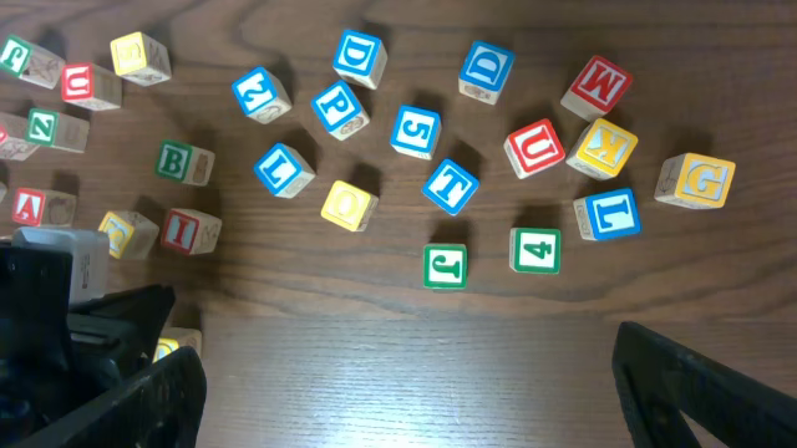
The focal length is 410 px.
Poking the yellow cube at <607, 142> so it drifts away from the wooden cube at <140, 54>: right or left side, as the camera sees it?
left
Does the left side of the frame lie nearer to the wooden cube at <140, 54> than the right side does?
yes
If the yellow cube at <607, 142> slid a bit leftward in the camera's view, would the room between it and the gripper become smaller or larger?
smaller
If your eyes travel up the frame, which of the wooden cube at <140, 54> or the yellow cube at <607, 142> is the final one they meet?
the wooden cube
